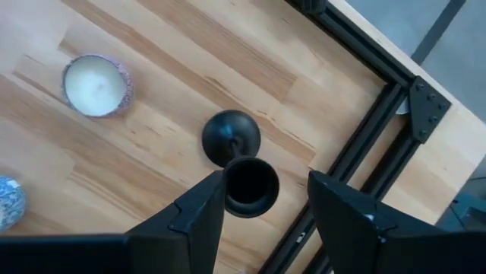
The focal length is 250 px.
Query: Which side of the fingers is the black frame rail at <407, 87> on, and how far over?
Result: 18.4 cm to the right
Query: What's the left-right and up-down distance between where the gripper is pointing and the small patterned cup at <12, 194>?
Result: 25.0 cm to the left; 8.6 cm down
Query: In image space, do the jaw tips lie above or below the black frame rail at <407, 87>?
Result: below
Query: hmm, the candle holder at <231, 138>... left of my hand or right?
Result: left
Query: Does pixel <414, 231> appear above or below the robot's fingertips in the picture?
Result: below
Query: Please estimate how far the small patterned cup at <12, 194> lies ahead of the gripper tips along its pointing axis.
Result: about 11.4 cm
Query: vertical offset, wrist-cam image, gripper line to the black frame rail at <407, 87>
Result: 0.7 cm up
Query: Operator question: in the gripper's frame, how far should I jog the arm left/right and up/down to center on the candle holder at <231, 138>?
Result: 2.9 cm to the left; 4.4 cm down
